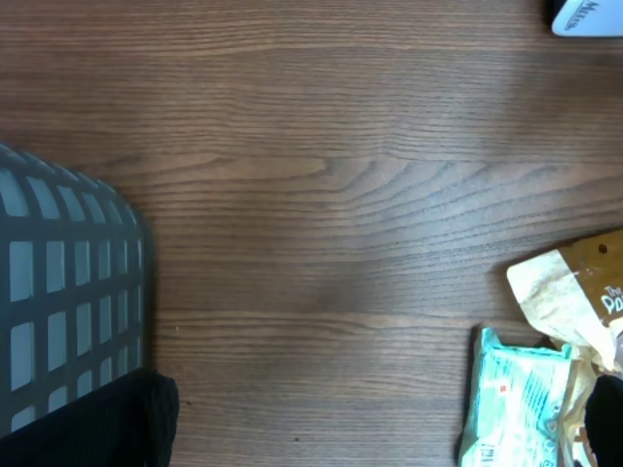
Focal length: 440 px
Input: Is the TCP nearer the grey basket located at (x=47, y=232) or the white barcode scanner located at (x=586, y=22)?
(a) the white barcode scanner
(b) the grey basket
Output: b
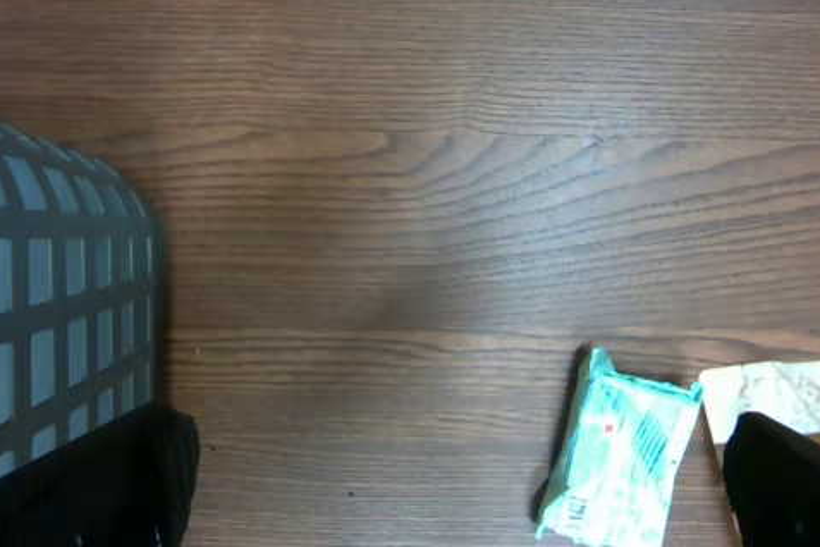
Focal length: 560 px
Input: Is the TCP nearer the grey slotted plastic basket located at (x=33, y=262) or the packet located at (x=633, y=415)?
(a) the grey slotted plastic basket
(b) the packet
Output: a
